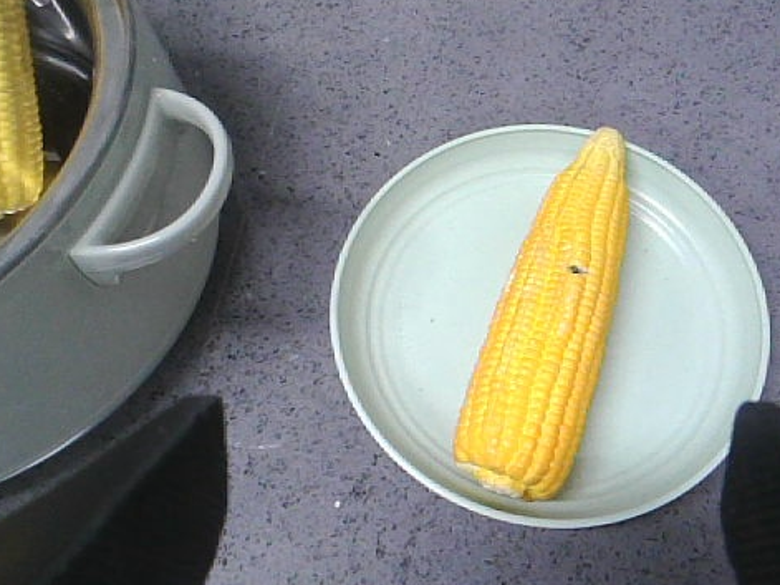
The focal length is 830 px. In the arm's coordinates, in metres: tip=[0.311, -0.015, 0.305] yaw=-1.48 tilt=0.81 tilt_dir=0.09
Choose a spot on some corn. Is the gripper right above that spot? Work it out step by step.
Corn: at (529, 395)
Where the gripper would land: (468, 583)
Error right in the picture ≈ 0.023 m
Error up in the picture ≈ 0.064 m
Picture right, in the arm's axes = (cos(yaw), sin(yaw)) = (cos(-1.48), sin(-1.48)) = (0.091, -0.996)
Picture up, in the arm's axes = (-sin(yaw), cos(yaw)) = (0.996, 0.091)
Move = error right · picture right + error up · picture up = 0.023 · (0.091, -0.996) + 0.064 · (0.996, 0.091) = (0.066, -0.017) m
New position = tip + move = (0.311, -0.015) + (0.066, -0.017) = (0.377, -0.032) m
Distance to move = √(0.066² + (-0.017)²) = 0.068 m
Lined up (within 0.02 m)? 0.068 ≥ 0.02, so no
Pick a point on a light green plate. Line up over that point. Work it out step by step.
Light green plate: at (429, 251)
Where the gripper would land: (468, 583)
Error right in the picture ≈ -0.021 m
Error up in the picture ≈ 0.146 m
Picture right, in the arm's axes = (cos(yaw), sin(yaw)) = (cos(-1.48), sin(-1.48)) = (0.091, -0.996)
Picture up, in the arm's axes = (-sin(yaw), cos(yaw)) = (0.996, 0.091)
Move = error right · picture right + error up · picture up = -0.021 · (0.091, -0.996) + 0.146 · (0.996, 0.091) = (0.144, 0.034) m
New position = tip + move = (0.311, -0.015) + (0.144, 0.034) = (0.455, 0.019) m
Distance to move = √(0.144² + 0.034²) = 0.148 m
Lined up already (within 0.02 m)? 0.148 ≥ 0.02, so no
